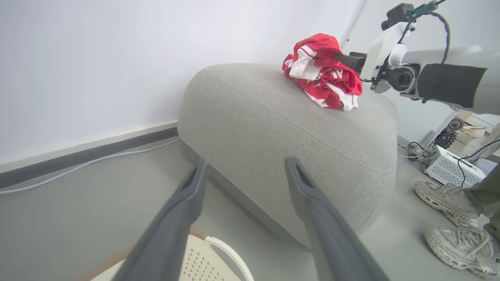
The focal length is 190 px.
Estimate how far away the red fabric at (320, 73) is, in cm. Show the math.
Physical size ~ 17.1 cm
Opposite edges: (300, 40), (340, 105)
Size in the image = sqrt((340 - 300)**2 + (105 - 40)**2) = 76 px
Distance = focal length * physical size / size in the image = 190 * 17.1 / 76 = 42.8 cm
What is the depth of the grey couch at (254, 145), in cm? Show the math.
Physical size ~ 51.2 cm
Opposite edges: (178, 124), (393, 185)
Size in the image = sqrt((393 - 178)**2 + (185 - 124)**2) = 223 px
Distance = focal length * physical size / size in the image = 190 * 51.2 / 223 = 43.6 cm
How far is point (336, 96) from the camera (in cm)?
40.8
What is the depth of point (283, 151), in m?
0.380
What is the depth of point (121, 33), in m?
0.453
